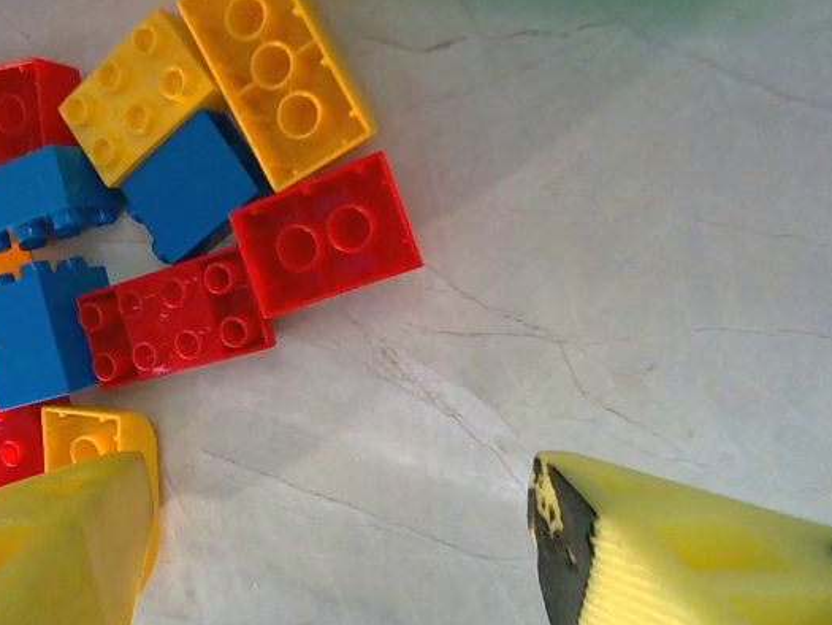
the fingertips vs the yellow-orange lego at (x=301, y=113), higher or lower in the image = lower
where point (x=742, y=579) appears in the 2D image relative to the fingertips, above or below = below
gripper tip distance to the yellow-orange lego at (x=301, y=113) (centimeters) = 10.7
